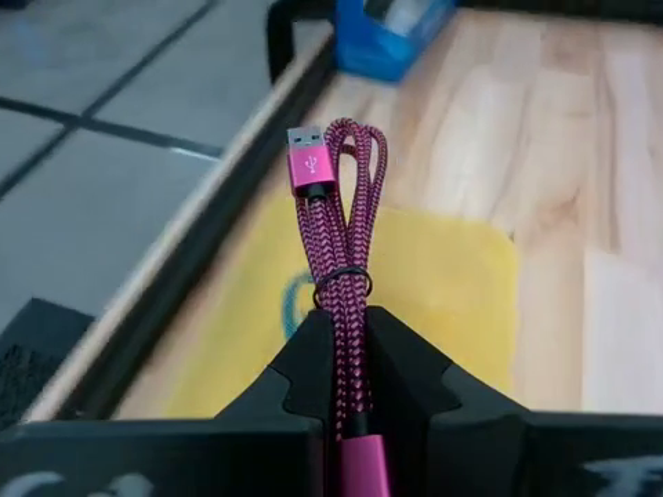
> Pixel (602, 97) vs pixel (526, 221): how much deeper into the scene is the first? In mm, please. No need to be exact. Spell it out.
ninety millimetres
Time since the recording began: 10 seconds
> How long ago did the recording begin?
The recording began 10 seconds ago.
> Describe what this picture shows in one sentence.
A dark gripper holds a bundled pink and black braided USB cable above a light wooden surface with a yellow cloth-like item on it.
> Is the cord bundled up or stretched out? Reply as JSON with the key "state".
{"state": "bundled up"}
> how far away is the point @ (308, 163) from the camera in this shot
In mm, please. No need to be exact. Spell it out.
one hundred thirty-two millimetres
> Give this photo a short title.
Braided Cable in a Gripper
